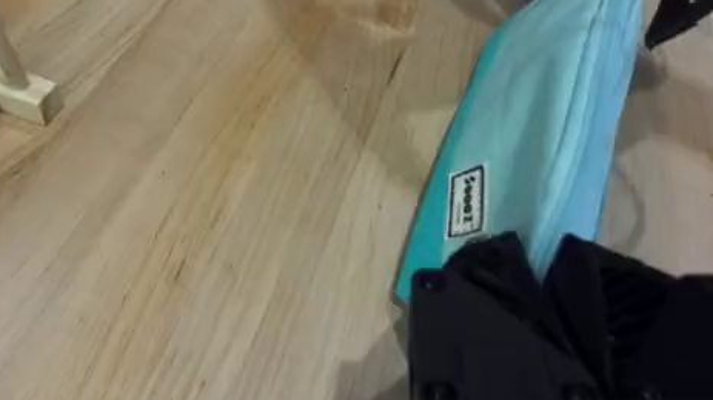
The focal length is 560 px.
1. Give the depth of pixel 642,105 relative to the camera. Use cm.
~36.0 centimeters
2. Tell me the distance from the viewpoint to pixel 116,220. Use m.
~0.254 meters
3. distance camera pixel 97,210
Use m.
~0.256 meters
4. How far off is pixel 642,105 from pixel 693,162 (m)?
~0.050 meters
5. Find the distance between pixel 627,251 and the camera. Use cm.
~28.9 centimeters
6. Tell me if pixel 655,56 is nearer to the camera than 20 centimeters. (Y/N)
N
